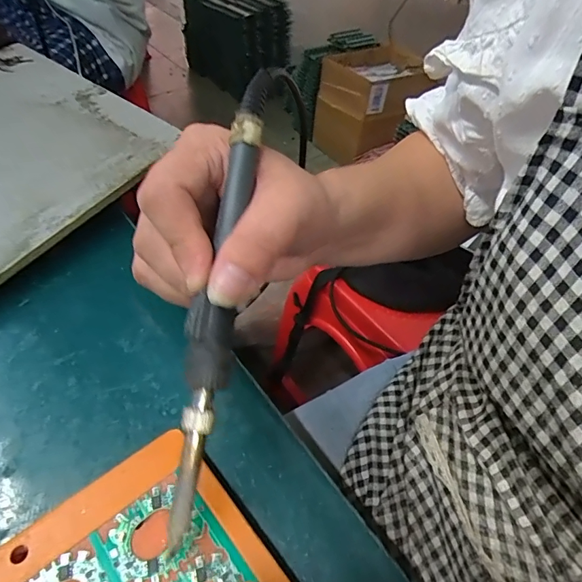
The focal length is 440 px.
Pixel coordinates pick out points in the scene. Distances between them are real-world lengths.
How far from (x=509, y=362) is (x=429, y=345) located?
164 millimetres

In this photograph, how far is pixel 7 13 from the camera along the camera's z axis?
1052mm

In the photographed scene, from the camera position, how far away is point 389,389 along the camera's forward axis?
0.371 metres

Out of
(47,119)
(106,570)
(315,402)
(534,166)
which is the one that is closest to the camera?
(106,570)

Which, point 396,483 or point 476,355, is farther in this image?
point 396,483

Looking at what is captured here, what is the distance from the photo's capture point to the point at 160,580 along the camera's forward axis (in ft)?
0.552

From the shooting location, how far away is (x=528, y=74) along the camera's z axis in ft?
0.648

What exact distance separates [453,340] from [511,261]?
14.9 centimetres

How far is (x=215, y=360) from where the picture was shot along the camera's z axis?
0.169 meters

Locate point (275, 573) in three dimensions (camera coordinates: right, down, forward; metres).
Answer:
(-0.006, 0.110, 0.170)

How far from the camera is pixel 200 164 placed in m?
0.186

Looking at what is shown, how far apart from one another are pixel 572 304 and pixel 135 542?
0.661 feet

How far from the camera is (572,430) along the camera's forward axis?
0.179m

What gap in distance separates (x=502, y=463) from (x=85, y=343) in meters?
0.253

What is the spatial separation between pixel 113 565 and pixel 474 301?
21.5cm

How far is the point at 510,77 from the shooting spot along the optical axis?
20.3 cm

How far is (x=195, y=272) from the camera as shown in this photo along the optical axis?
17.5 cm

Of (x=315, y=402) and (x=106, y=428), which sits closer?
(x=106, y=428)

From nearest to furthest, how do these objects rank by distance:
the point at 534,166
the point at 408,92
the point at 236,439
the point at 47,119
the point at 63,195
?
the point at 534,166 < the point at 236,439 < the point at 63,195 < the point at 47,119 < the point at 408,92

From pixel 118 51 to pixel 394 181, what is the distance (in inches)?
36.87

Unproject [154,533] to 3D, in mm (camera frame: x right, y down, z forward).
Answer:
(-56, 99, 179)

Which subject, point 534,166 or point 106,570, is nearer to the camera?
point 106,570

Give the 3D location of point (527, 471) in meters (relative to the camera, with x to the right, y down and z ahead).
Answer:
(0.132, 0.101, 0.244)
